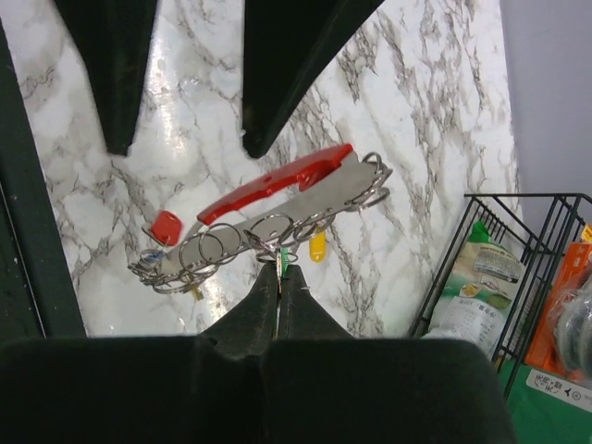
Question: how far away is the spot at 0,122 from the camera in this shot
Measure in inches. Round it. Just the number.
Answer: 13

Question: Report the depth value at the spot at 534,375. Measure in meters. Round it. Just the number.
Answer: 0.40

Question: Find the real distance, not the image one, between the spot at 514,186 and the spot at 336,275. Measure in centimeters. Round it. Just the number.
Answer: 39

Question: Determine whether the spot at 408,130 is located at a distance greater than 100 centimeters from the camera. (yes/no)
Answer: No

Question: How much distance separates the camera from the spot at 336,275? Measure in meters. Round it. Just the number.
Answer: 0.50

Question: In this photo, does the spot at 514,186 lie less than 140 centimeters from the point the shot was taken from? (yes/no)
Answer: Yes

